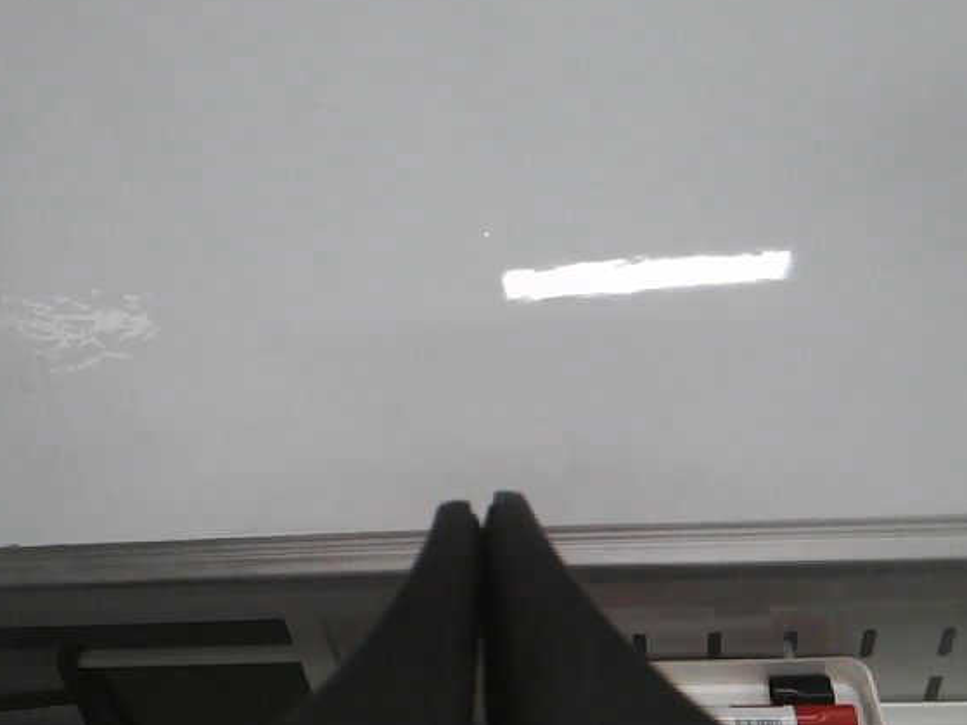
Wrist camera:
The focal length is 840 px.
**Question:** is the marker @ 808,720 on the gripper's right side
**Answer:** Yes.

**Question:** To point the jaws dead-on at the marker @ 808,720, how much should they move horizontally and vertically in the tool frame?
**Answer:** It's 16.9 cm to the right and 27.4 cm down in the gripper's frame.

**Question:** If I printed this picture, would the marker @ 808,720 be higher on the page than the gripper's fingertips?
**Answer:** No.

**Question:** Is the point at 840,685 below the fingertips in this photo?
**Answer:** Yes.

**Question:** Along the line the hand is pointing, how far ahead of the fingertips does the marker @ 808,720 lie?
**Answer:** 24.2 cm in the pointing direction.

